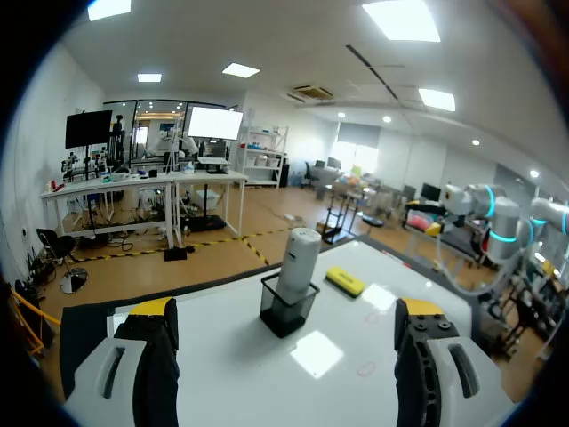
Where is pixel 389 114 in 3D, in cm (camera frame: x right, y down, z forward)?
(230.1, -241.0, 335.0)

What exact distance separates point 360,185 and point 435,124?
2.73 m

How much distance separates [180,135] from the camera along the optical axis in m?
2.22

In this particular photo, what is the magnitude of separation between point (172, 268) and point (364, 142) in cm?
534.9

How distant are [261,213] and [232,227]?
84.4 centimetres

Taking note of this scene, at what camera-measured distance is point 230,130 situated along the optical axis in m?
1.97

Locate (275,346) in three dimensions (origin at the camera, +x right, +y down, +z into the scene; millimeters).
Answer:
(-24, 223, 278)

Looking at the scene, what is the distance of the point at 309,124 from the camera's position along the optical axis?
520.0 cm

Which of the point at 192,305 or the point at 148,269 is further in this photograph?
the point at 148,269

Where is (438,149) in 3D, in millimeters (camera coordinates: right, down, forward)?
(3822, -1813, 3418)

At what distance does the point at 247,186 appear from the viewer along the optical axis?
15.639 ft

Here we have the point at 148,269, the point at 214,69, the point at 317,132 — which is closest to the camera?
the point at 148,269

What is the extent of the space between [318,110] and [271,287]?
5523 mm

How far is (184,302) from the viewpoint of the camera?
31.9cm

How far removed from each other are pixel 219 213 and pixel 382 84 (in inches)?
136.17

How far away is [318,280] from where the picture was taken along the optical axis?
1.598 feet

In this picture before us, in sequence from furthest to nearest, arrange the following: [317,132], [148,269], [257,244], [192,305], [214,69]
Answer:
[317,132]
[214,69]
[257,244]
[148,269]
[192,305]

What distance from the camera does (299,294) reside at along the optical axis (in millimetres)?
289

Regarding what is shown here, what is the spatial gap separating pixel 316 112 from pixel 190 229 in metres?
4.79

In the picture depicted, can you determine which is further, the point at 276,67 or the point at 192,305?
the point at 276,67

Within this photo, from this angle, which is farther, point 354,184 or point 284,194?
point 284,194

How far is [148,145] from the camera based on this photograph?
3999mm

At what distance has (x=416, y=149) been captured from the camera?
12.606 ft
